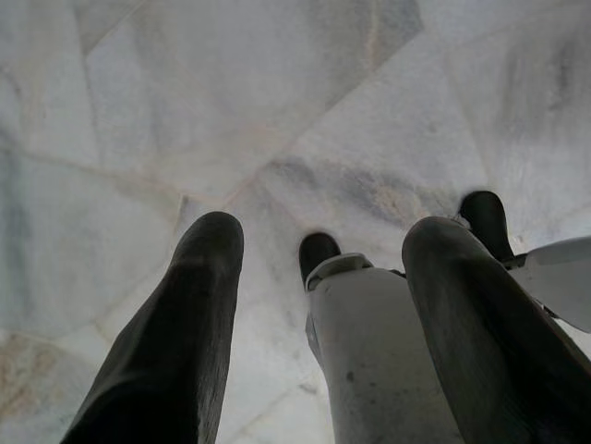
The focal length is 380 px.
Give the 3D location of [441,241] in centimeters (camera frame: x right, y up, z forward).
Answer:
(3.3, -0.5, 8.7)

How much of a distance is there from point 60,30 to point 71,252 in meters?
0.362

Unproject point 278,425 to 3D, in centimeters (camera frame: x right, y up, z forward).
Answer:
(-3.8, -35.7, 64.5)

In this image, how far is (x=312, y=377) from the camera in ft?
2.088

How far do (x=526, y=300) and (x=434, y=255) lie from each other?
2.2 cm

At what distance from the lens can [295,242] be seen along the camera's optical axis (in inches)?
24.30

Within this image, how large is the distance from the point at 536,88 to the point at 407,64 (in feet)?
0.693

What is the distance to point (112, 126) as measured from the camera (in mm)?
604

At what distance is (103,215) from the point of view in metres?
0.614

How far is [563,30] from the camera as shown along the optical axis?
580 millimetres

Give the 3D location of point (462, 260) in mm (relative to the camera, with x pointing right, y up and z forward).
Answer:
(33, -8, 76)

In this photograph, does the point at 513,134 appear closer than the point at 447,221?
No

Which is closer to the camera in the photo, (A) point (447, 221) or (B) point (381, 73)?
(A) point (447, 221)

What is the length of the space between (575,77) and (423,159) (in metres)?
0.272

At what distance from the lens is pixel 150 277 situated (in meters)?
0.623

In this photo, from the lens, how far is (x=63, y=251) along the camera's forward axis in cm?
61.8

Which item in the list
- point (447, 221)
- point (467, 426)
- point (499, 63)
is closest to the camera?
point (467, 426)

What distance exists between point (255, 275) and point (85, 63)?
443 mm

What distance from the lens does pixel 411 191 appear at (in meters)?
0.606

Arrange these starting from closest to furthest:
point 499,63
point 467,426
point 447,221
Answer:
point 467,426 < point 447,221 < point 499,63

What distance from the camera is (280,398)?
640mm

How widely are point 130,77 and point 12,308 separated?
440mm

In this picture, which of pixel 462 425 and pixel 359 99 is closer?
pixel 462 425
